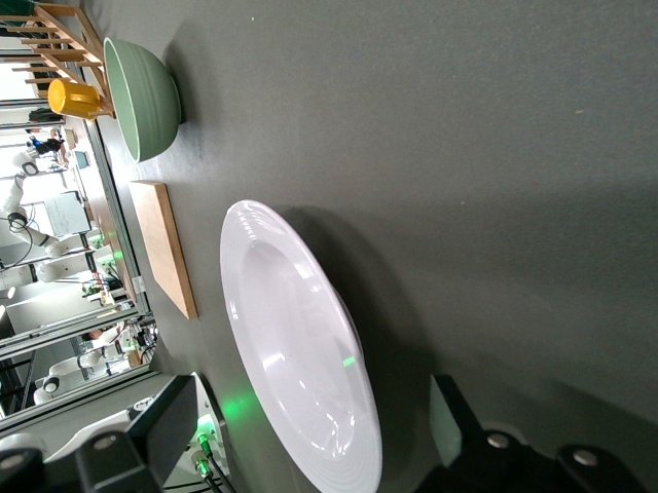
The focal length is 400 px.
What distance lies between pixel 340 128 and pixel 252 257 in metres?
0.13

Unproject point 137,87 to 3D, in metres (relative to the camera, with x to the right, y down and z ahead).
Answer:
(-0.194, -0.160, 0.393)

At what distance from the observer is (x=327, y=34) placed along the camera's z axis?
0.20 m

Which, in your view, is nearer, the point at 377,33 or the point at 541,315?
the point at 541,315

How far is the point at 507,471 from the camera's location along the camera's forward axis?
9.3 centimetres

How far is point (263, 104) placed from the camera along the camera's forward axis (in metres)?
0.28

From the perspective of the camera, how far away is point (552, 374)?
14.8 cm

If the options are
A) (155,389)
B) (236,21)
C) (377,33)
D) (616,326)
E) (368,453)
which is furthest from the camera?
(155,389)

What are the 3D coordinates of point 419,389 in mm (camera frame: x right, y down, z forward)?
(48, 78, 217)

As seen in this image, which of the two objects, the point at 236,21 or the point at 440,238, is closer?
the point at 440,238

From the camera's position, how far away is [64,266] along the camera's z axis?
2.27m

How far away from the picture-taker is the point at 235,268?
1.068 feet

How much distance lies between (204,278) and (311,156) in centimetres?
38.3

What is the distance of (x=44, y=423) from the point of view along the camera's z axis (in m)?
1.03

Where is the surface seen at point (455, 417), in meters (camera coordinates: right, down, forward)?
(0.037, 0.051, 0.119)

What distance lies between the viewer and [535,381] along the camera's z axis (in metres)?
0.15

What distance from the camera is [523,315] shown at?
15.2 centimetres

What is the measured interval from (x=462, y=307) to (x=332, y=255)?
100 mm

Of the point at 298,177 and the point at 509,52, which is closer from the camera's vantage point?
the point at 509,52

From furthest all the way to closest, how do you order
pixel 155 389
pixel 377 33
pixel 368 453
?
1. pixel 155 389
2. pixel 368 453
3. pixel 377 33

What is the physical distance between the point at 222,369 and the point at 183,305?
0.453 ft

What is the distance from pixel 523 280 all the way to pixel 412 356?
86 millimetres

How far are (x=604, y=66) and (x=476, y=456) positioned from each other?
11.1 cm
